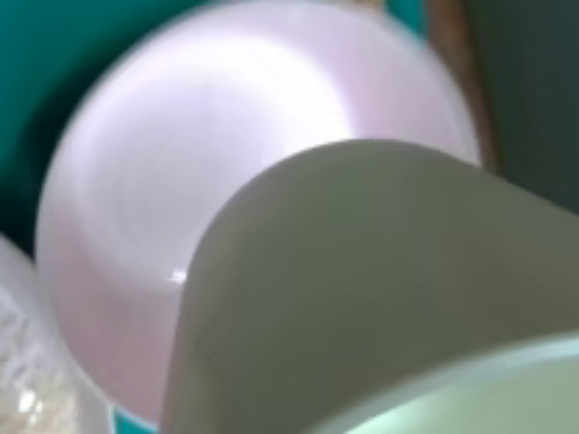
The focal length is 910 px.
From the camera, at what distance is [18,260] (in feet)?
0.762

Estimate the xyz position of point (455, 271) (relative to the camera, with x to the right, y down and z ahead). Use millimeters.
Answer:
(15, 5, 86)

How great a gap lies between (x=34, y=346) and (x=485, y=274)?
194 mm

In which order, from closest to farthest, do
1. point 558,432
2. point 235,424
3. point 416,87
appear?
point 235,424 < point 558,432 < point 416,87

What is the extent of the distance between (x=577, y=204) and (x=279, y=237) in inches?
7.79

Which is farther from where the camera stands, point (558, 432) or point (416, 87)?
point (416, 87)

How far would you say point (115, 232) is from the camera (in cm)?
25.3

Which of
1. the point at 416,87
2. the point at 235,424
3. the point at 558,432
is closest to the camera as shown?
the point at 235,424

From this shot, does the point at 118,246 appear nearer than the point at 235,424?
No

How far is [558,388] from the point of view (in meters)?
0.133

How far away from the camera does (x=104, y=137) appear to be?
0.237 m

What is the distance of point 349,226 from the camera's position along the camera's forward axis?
0.107 metres

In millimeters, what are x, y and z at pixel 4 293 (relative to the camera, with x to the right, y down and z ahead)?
(-79, 21, 242)

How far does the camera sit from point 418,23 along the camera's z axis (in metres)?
0.270

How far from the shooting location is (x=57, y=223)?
219 millimetres

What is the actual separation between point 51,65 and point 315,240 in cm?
15.8

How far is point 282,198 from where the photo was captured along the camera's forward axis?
12.5 cm

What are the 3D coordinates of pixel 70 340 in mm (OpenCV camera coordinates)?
(-54, 31, 220)

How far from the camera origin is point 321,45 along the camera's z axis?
0.242 meters

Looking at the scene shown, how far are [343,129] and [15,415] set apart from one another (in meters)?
0.128

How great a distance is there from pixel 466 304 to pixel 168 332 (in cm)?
19.0

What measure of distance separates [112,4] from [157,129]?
1.44 inches

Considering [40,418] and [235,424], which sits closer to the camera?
[235,424]
